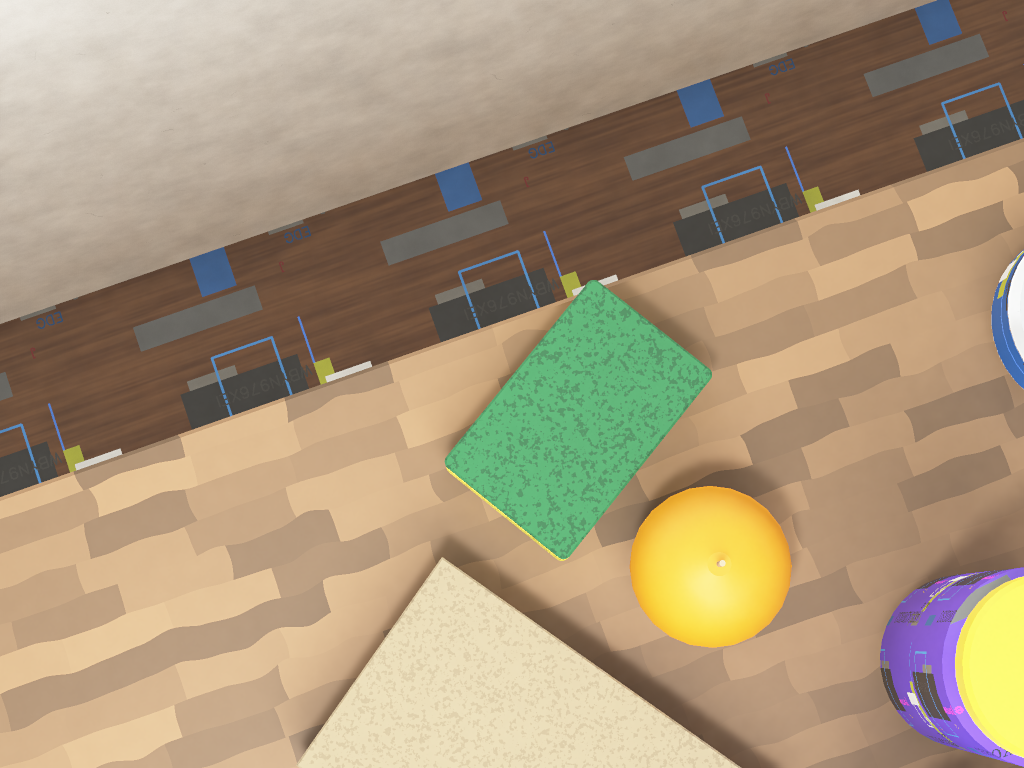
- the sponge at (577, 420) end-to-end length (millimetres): 107
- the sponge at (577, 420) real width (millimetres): 68
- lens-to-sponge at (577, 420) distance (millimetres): 761
